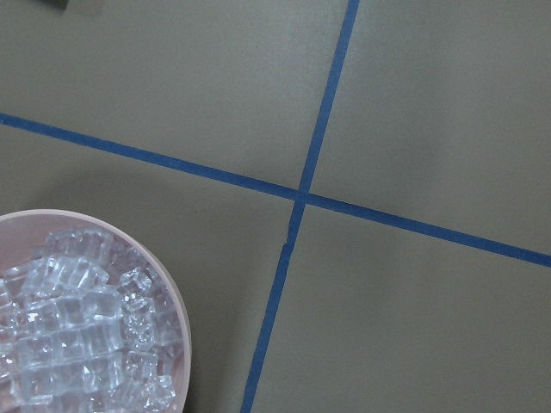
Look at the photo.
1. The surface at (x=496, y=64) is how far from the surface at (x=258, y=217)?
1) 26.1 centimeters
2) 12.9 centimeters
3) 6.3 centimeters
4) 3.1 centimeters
1) 26.1 centimeters
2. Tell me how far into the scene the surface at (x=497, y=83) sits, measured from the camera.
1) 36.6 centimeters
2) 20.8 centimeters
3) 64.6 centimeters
1) 36.6 centimeters
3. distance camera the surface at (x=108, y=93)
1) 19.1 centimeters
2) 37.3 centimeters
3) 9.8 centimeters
2) 37.3 centimeters
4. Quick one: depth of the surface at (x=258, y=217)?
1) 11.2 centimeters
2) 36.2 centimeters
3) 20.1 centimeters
2) 36.2 centimeters
